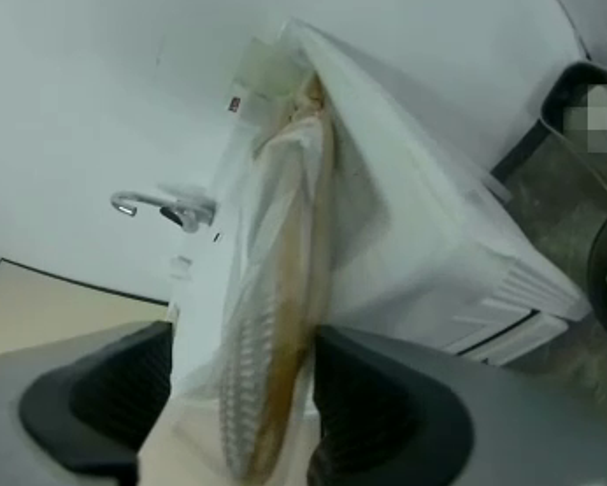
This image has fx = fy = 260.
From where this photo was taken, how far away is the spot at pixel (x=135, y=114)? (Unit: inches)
The distance from the camera to the spot at pixel (x=135, y=114) is 18.3 inches.
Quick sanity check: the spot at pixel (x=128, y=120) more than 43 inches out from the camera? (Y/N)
N
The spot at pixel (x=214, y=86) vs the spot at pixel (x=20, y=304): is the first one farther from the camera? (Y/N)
N
